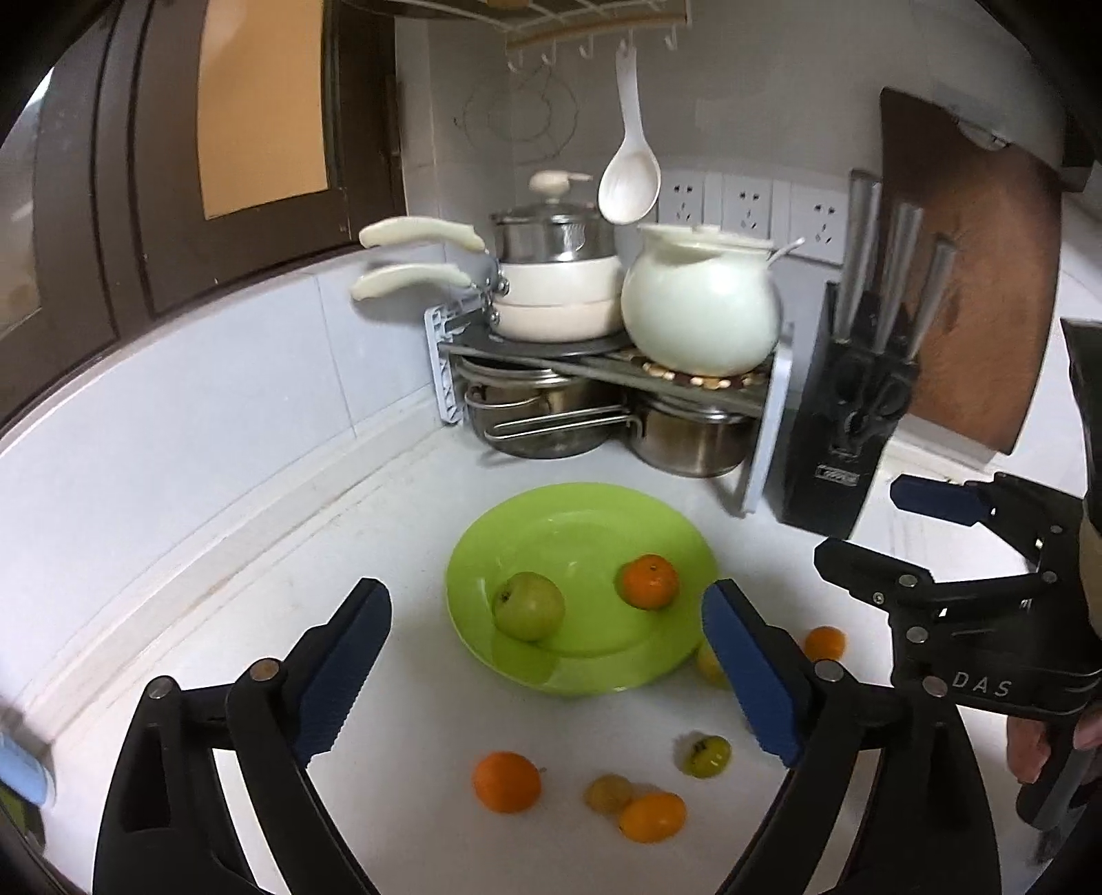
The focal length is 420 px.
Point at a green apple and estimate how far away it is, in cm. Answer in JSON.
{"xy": [529, 607], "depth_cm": 27.7}
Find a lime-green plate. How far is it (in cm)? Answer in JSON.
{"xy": [576, 535], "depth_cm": 38.9}
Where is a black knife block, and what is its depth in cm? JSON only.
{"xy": [828, 474], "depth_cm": 33.8}
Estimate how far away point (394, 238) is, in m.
0.36
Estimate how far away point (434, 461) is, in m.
0.51
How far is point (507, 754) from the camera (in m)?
0.20
